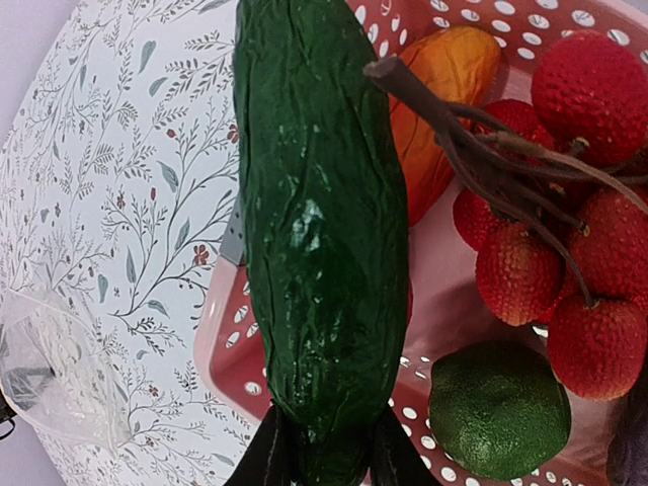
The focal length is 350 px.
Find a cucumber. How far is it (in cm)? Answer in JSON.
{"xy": [322, 194], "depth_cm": 6.4}
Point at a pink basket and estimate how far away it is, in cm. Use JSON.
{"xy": [451, 318], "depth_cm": 17.7}
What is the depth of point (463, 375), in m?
0.14
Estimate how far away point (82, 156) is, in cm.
28.8
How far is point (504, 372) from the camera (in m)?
0.13
